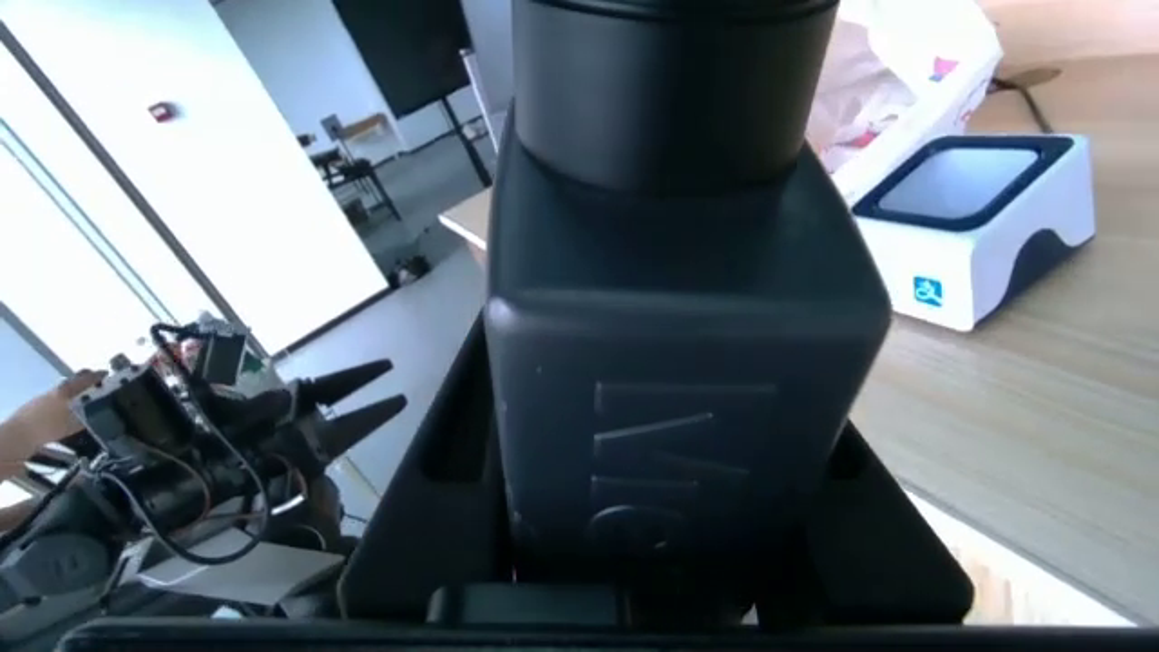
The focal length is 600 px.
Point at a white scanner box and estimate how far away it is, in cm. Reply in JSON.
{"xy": [975, 218], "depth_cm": 32.8}
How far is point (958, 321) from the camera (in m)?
0.34
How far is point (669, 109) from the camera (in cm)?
5.5
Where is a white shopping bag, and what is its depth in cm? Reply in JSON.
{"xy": [888, 33], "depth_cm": 53.7}
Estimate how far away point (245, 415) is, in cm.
42.5
